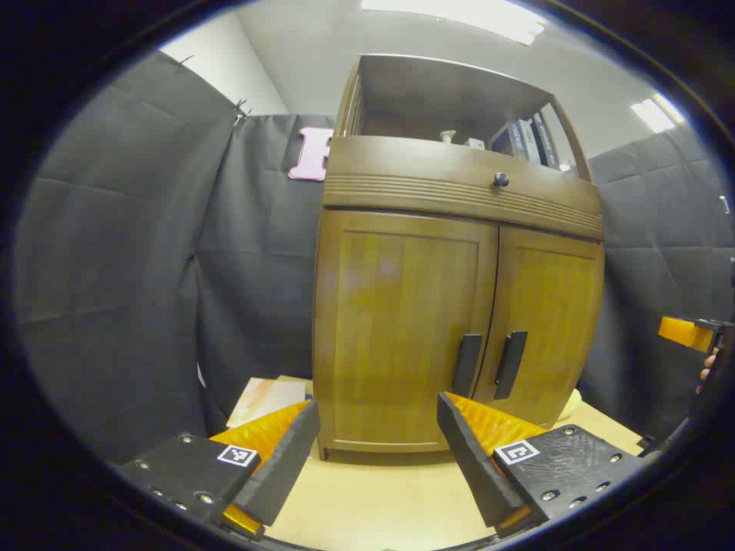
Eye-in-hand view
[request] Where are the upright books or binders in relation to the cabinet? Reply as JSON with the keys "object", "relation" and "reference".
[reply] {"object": "upright books or binders", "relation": "in", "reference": "open top shelf of the cabinet"}
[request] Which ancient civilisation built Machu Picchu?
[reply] The Inca
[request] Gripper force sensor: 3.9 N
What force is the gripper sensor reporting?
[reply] The gripper force sensor reads 3.9 N.
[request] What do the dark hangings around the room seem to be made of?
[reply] Black fabric
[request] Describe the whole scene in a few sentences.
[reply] A brown cabinet with a drawer and two closed doors stands on a pale surface, with some items on its open top shelf. Dark cloth hangs around it, with a pink letter-shaped decoration to the left and bright ceiling lights above. Gripper jaws with orange parts reach in from the bottom of the view.
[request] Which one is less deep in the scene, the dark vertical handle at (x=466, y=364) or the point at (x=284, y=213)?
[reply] The dark vertical handle at (x=466, y=364).
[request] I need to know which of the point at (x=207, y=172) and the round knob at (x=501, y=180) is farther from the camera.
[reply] The point at (x=207, y=172).
